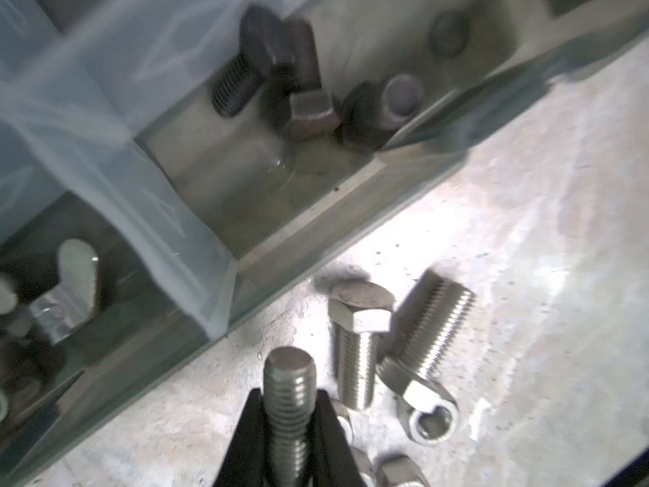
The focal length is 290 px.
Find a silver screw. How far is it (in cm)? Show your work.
Position in the image: (288, 364)
Edge pixels: (267, 416), (310, 416)
Size in pixels = 310 - 267 = 43 px
Real size: about 1.2 cm
Distance from the camera = focal length * real size / size in pixels = 290 * 1.2 / 43 = 8.1 cm
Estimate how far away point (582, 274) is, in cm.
13.4
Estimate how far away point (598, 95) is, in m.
0.12
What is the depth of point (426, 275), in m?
0.13
